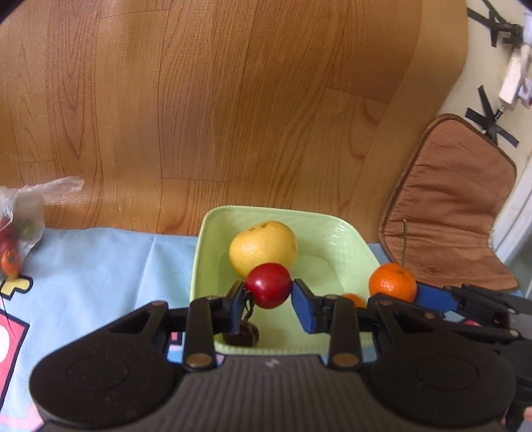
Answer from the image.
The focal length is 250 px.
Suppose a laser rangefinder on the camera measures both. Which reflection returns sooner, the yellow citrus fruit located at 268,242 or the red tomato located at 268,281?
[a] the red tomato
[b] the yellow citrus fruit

a

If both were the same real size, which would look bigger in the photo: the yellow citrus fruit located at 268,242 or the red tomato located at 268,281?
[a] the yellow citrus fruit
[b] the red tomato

b

